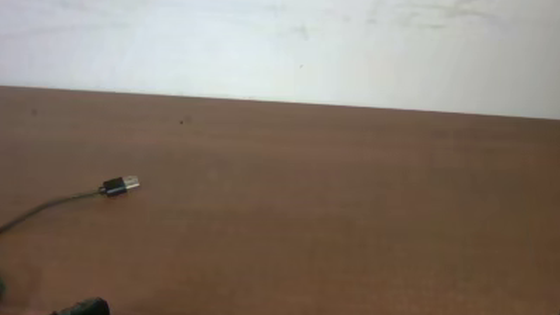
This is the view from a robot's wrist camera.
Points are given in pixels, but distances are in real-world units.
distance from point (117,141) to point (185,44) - 16.5 cm
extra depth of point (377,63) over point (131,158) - 7.9 cm
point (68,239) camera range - 39.3 cm
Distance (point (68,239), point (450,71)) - 46.8 cm
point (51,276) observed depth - 35.6 cm
